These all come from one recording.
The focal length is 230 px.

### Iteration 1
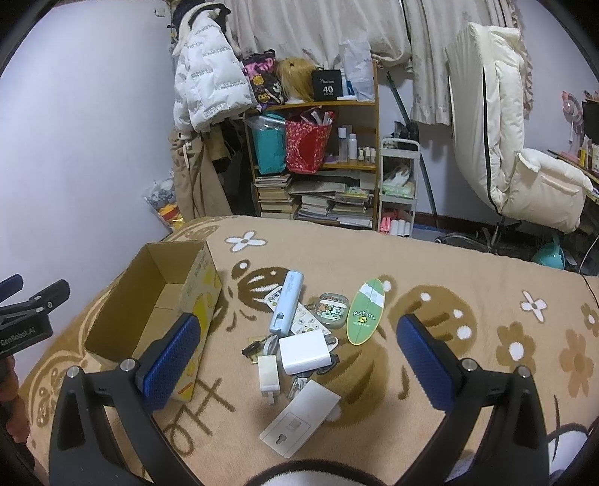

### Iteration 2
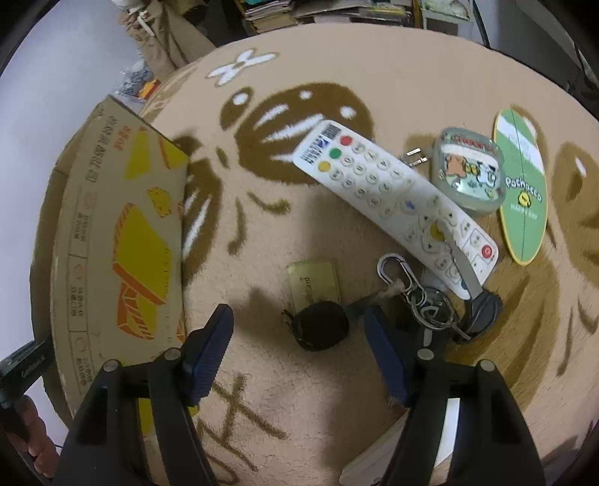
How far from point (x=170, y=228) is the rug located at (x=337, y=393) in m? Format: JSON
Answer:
{"result_m": 0.172}
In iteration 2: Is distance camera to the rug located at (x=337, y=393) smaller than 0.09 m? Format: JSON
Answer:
{"result": false}
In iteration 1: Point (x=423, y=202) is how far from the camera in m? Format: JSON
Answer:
{"result_m": 1.294}
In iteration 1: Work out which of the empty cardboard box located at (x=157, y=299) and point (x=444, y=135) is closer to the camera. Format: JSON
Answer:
{"result": "empty cardboard box located at (x=157, y=299)"}
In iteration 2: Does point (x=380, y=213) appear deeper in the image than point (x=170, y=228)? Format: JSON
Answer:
{"result": false}
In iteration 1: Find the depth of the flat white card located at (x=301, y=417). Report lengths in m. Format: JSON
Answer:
{"result_m": 0.228}
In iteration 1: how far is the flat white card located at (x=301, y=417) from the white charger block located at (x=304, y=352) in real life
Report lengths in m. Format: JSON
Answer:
{"result_m": 0.088}
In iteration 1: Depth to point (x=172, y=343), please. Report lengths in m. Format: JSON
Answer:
{"result_m": 0.077}
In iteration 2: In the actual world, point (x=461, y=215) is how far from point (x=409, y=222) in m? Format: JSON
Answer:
{"result_m": 0.035}
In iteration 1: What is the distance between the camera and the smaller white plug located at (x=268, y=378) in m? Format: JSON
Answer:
{"result_m": 0.250}
